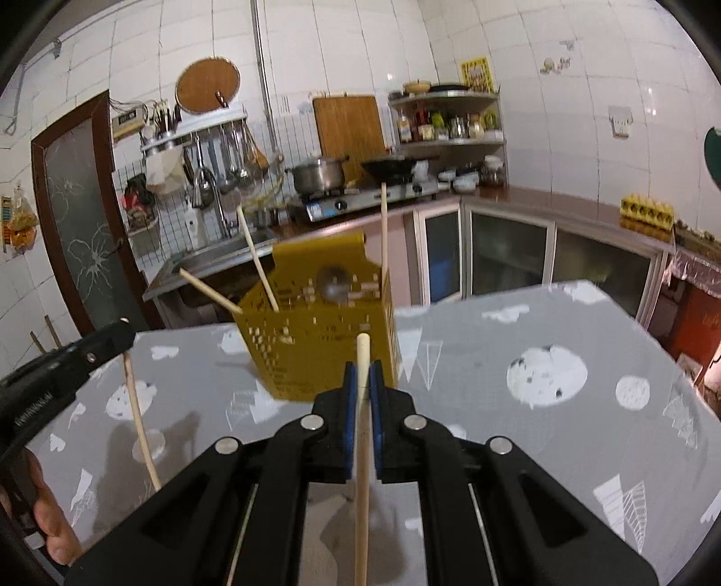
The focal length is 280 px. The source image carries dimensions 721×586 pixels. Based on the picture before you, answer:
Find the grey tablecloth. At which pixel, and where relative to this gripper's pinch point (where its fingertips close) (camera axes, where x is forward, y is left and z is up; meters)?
(518, 406), offset (0.111, -0.163, -0.079)

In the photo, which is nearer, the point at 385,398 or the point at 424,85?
the point at 385,398

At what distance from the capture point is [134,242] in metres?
1.121

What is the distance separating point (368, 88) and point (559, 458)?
1.975 metres

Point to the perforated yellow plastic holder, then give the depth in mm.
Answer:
(325, 334), 248 mm

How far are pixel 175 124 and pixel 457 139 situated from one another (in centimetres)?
160.4

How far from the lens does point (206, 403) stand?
1.014 ft

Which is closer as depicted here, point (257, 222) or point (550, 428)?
point (550, 428)

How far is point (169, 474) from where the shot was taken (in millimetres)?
207

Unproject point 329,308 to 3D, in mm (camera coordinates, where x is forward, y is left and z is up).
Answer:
(235, 27, -11)

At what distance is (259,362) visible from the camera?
28.5 centimetres

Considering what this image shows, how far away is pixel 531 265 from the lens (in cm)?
112.6

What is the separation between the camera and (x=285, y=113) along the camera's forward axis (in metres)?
1.284

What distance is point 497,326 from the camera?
0.359 meters

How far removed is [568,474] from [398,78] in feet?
7.084

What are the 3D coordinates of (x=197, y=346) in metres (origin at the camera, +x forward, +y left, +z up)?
(0.428, 0.292, -0.091)

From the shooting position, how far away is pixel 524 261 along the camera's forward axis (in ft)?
3.793

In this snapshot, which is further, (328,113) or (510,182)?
(510,182)

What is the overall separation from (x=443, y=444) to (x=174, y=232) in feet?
5.288
